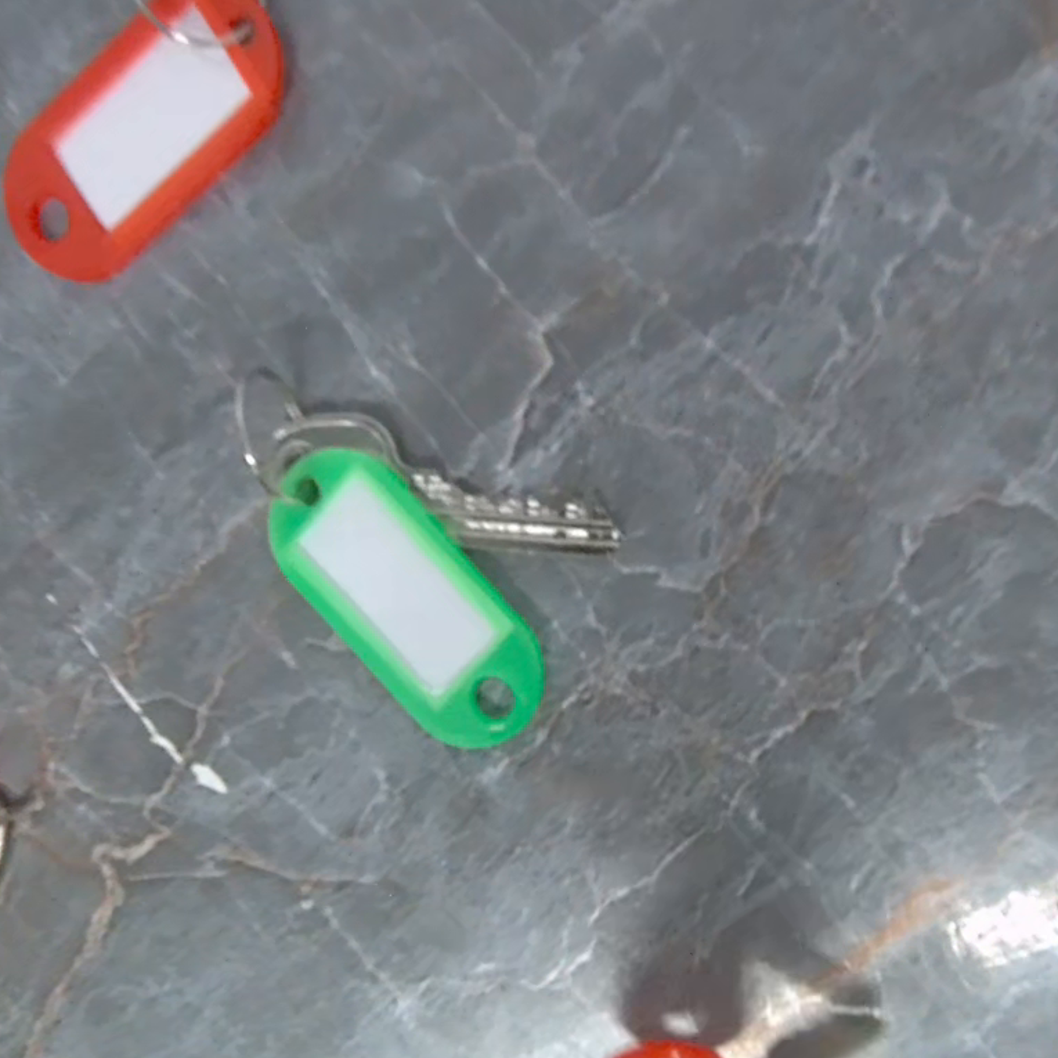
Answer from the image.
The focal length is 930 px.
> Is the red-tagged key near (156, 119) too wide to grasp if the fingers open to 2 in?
No.
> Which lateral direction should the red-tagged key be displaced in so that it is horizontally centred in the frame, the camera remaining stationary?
Right.
